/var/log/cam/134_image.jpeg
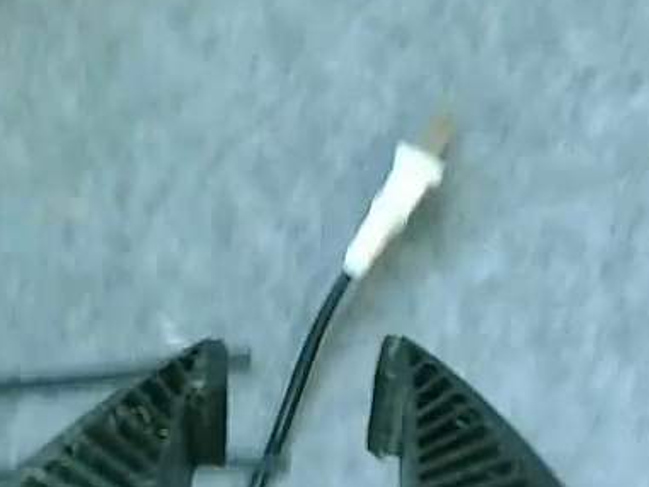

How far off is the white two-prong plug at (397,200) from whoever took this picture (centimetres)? 22.5 cm
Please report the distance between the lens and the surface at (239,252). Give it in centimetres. 23.6 cm
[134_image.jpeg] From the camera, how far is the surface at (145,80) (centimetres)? 22.8 cm
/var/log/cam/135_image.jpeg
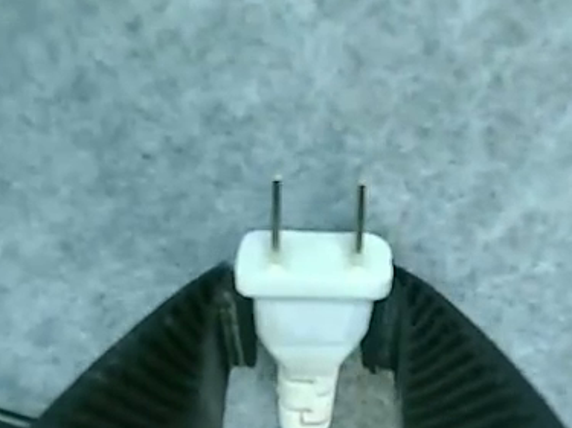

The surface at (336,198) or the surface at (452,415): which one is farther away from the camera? The surface at (336,198)
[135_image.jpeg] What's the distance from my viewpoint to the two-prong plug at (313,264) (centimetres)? 11.3 cm
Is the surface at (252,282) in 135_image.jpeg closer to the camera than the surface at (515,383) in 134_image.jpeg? Yes
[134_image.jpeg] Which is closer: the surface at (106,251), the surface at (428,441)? The surface at (428,441)
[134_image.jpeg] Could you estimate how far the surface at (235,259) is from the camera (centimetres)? 23.7 cm
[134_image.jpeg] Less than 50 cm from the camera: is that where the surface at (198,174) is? Yes
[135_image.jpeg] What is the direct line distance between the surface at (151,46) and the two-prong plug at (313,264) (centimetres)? 4.7 cm
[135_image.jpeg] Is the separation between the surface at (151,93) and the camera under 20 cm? Yes
